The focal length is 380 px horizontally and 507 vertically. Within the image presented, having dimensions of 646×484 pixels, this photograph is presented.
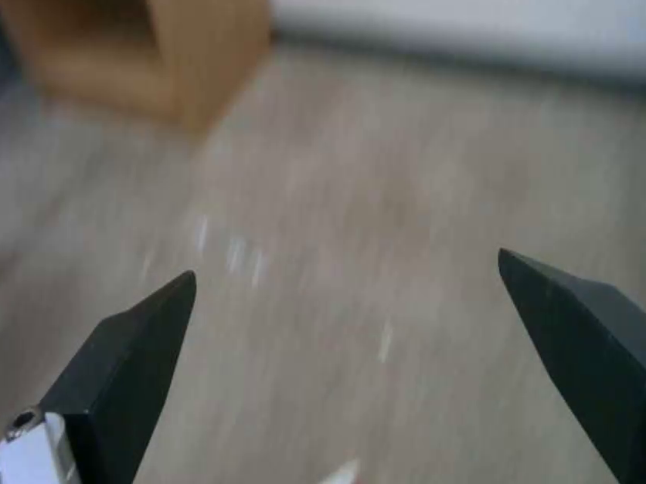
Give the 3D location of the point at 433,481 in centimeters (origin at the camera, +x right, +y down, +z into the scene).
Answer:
(10.3, 16.9, 36.2)

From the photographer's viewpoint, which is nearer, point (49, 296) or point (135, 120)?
point (49, 296)

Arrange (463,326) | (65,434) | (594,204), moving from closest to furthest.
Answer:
(65,434)
(463,326)
(594,204)

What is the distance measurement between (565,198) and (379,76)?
1.221ft

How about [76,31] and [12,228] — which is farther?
[76,31]

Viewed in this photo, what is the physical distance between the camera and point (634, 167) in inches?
22.57

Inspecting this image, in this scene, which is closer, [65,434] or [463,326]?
[65,434]

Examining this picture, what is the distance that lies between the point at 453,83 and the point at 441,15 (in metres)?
0.098

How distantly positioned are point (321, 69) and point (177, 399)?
1.856 feet

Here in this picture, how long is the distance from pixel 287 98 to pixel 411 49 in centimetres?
26.6

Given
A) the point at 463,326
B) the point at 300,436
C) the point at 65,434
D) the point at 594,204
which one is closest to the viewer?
the point at 65,434

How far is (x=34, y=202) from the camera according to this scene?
610 mm

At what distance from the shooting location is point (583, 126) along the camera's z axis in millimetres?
632

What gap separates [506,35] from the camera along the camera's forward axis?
68.5 centimetres

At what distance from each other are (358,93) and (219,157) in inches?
11.02

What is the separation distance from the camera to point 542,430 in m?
0.380

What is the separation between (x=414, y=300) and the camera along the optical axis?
0.470 metres

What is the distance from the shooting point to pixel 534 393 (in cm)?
40.0

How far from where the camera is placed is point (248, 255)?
0.524 meters

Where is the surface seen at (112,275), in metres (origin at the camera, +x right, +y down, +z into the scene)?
(-0.290, 0.034, 0.520)

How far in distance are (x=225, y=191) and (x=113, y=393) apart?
53.5cm

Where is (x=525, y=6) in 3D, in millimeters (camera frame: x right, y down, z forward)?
(349, -306, 649)

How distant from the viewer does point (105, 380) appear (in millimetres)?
82
